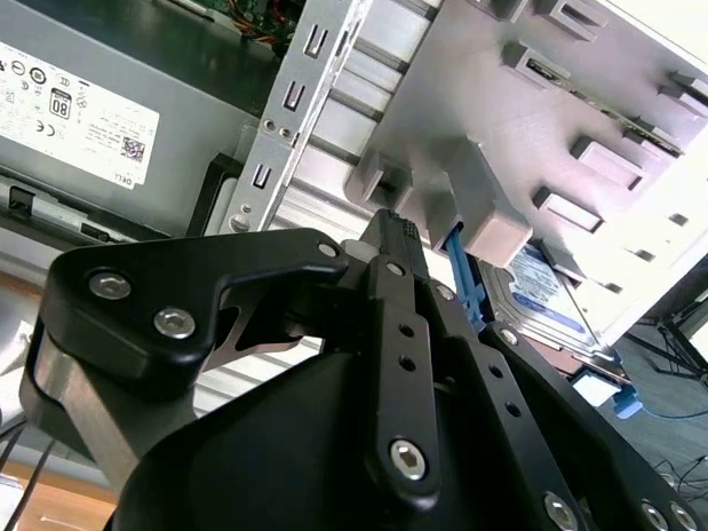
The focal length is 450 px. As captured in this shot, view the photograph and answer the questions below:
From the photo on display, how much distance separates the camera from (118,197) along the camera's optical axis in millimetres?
222

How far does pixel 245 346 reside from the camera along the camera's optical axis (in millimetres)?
104

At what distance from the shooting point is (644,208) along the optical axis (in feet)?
1.24

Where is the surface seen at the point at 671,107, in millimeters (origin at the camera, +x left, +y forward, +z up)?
(-233, 327, 116)

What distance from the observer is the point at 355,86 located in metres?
0.34

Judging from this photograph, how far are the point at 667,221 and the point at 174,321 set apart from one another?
1.410 feet

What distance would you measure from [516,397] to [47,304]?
8.5 cm

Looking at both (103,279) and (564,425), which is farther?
(564,425)

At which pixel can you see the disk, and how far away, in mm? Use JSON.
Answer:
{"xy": [553, 286], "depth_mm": 330}

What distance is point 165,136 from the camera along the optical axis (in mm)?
205

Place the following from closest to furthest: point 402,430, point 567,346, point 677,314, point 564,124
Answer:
1. point 402,430
2. point 567,346
3. point 564,124
4. point 677,314

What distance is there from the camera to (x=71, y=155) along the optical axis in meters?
0.21

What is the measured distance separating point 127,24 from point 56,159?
7.6 cm

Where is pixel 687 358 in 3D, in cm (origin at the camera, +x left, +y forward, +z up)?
(-86.0, 114.8, -24.0)

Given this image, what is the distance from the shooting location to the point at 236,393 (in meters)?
0.51

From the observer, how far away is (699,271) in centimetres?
127.9

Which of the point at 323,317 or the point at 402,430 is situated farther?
the point at 323,317

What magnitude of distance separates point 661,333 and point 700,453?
0.83 meters
